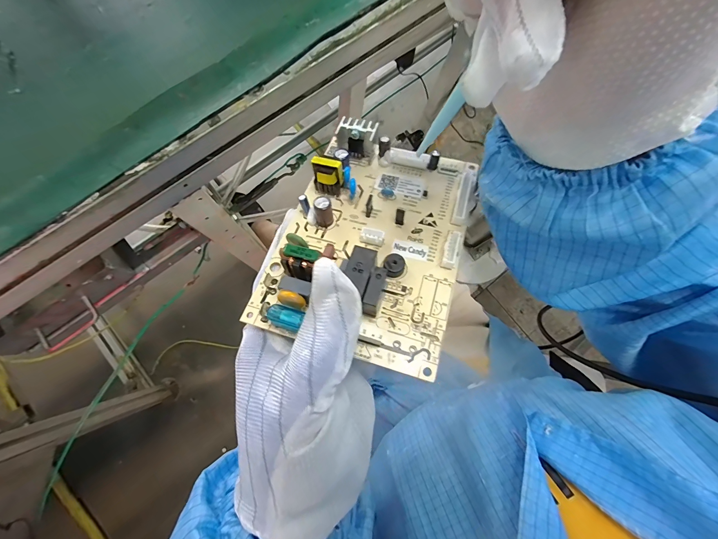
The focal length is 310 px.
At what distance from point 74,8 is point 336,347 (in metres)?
0.41

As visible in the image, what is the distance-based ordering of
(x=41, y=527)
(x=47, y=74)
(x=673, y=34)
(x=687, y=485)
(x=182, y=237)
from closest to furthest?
1. (x=673, y=34)
2. (x=687, y=485)
3. (x=47, y=74)
4. (x=182, y=237)
5. (x=41, y=527)

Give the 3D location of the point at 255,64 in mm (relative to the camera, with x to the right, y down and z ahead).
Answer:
(-94, -185, 281)

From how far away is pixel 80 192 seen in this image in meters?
0.25

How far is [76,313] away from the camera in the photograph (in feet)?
1.21

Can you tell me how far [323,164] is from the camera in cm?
17.6

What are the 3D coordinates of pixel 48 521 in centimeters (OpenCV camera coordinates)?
(-79.1, 64.1, 79.3)

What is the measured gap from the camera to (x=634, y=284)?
0.17m

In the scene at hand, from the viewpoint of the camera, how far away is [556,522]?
6.01 inches

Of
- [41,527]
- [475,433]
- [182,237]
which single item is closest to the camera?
[475,433]

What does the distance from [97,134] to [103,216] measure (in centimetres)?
6.8

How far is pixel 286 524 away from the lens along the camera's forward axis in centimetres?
13.8

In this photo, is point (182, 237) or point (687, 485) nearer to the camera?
point (687, 485)

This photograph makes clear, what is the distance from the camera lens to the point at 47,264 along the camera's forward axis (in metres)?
0.28

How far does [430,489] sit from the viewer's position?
7.79 inches

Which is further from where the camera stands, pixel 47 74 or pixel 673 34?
pixel 47 74

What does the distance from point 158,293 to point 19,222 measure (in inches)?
33.24

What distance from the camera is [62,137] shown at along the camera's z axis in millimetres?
261

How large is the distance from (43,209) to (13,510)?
0.45 m

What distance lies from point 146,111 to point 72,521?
115.6cm

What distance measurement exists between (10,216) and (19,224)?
1.1 centimetres

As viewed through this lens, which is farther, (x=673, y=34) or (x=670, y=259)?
(x=670, y=259)

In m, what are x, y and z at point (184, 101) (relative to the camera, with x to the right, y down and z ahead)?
(-0.150, -0.145, 0.269)
